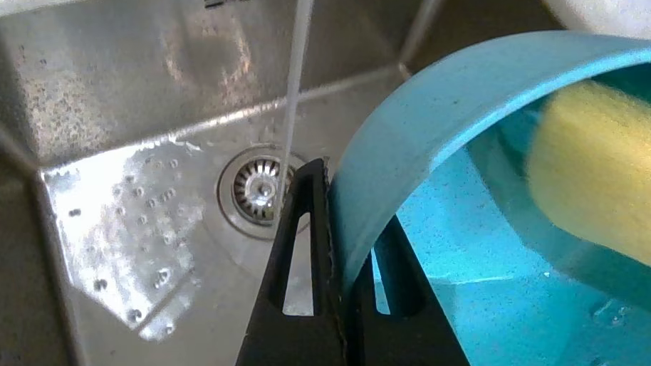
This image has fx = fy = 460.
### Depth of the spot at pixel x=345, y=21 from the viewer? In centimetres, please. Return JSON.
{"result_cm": 48.7}

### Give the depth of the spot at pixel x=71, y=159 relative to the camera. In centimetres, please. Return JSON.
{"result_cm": 47.9}

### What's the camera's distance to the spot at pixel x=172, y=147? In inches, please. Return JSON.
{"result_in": 20.3}

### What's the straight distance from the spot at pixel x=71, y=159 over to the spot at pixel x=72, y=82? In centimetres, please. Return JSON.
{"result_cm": 11.3}

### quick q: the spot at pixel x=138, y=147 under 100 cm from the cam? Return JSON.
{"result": true}

